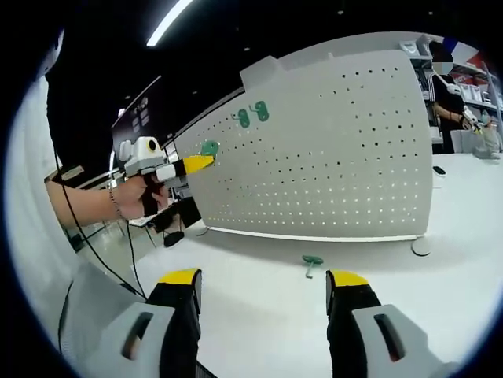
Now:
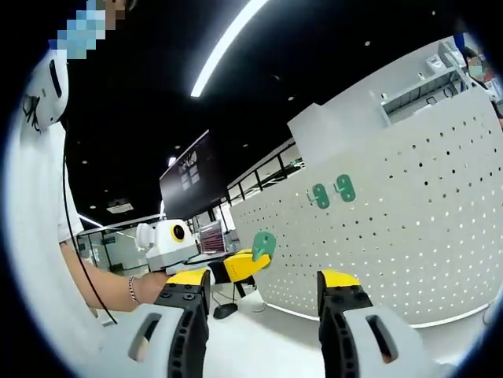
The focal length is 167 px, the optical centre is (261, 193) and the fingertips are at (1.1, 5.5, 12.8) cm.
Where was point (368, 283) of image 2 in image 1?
[297, 200]
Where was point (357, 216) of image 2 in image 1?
[271, 132]
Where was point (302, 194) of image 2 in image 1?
[230, 118]
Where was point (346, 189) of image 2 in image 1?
[262, 112]
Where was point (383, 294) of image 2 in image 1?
[311, 210]
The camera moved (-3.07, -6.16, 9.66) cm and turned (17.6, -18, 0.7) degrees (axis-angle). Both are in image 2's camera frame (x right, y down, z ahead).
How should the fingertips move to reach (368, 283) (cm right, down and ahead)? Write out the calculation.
Same point in image 1: (297, 200)
Lens distortion: too large to triangulate
Estimated depth ≈ 22.2 cm
Right of the camera ≈ 19.5 cm
Down from the camera ≈ 16.3 cm
From the fingertips = (right, down, depth) - fingertips = (19.5, 16.3, 22.2) - (1.1, 5.5, 12.8) = (18.4, 10.8, 9.4) cm
Is that point where the fingertips would close? no
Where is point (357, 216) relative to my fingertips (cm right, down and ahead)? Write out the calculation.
Same point in image 1: (271, 132)
Lens distortion: too large to triangulate
Estimated depth ≈ 23.5 cm
Right of the camera ≈ 15.6 cm
Down from the camera ≈ 3.8 cm
From the fingertips = (right, down, depth) - fingertips = (15.6, 3.8, 23.5) - (1.1, 5.5, 12.8) = (14.5, -1.7, 10.7) cm
Is that point where the fingertips would close? no
